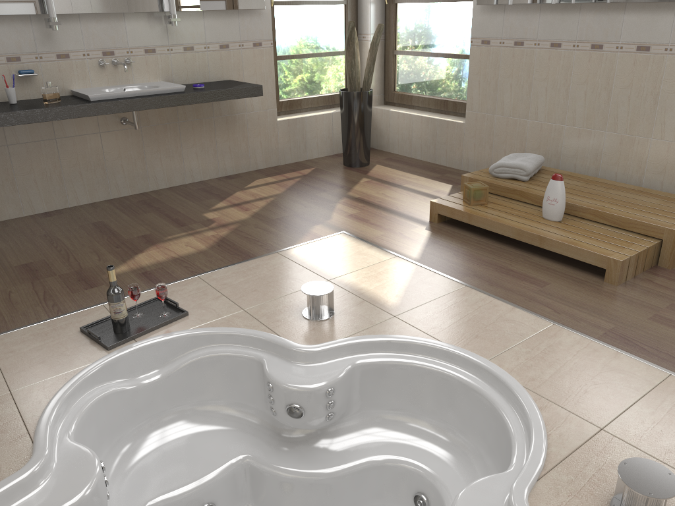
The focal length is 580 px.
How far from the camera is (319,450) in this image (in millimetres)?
2421

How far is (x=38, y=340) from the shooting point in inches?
99.6

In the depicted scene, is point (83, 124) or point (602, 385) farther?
point (83, 124)

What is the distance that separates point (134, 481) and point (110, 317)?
2.48 ft

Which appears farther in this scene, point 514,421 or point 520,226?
point 520,226

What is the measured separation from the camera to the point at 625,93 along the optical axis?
12.3 feet

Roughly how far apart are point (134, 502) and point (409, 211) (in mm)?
2543

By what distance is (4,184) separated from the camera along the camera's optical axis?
12.9ft

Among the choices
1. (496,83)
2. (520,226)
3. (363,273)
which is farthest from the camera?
(496,83)

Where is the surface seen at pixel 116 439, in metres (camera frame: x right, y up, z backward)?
(-0.90, -0.76, -2.38)

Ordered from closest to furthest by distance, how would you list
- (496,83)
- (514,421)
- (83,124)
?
(514,421), (83,124), (496,83)

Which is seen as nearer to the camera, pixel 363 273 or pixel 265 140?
pixel 363 273

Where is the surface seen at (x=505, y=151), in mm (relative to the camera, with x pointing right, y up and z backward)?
(1321, 802, -4603)

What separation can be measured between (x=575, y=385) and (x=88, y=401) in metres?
1.83

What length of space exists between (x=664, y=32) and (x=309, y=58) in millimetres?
2925

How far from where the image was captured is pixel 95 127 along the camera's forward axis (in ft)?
13.8

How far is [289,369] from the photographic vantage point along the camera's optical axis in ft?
7.82

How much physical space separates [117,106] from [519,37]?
286 cm

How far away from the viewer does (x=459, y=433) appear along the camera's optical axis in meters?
2.39

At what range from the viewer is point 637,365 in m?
2.28

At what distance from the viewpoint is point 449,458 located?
7.76ft

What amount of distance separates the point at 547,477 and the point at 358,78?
12.9ft

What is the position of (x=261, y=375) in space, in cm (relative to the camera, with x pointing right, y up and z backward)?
(-32, -52, -249)
